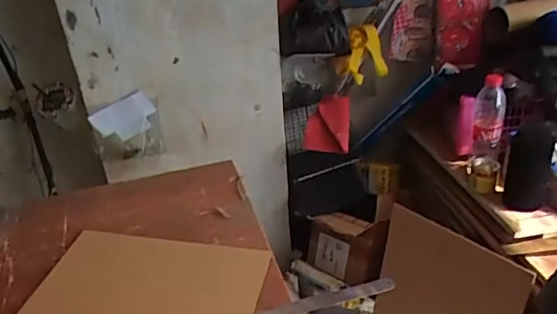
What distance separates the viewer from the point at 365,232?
131.8cm

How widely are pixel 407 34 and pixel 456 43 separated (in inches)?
4.81

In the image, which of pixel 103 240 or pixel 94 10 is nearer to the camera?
pixel 103 240

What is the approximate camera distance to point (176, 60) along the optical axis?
1.15 m

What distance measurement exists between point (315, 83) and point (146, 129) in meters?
0.45

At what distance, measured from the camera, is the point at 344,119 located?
1.27m

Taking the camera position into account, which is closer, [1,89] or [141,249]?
[141,249]

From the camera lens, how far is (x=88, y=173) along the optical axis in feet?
4.56

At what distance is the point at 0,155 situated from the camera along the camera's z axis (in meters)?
1.47

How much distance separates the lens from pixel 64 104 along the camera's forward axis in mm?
1177

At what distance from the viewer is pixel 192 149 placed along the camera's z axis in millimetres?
1301

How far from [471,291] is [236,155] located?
0.78 m

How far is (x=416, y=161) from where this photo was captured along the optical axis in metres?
1.44

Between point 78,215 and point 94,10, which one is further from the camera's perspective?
point 94,10

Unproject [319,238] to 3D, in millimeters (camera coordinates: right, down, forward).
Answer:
(111, 222, 1444)

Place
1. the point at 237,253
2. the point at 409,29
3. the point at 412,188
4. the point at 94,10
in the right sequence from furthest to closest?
the point at 412,188 → the point at 409,29 → the point at 94,10 → the point at 237,253

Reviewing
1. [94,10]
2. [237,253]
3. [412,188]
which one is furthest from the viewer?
[412,188]

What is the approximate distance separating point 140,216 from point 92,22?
0.42m

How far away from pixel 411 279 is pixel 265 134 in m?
0.57

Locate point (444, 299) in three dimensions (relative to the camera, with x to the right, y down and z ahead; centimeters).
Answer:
(47.2, 40.4, 150.7)

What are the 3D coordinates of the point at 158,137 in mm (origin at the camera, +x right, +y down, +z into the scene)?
(-290, -48, 1276)

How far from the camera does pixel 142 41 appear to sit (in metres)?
1.10

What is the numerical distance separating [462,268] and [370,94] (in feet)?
1.79
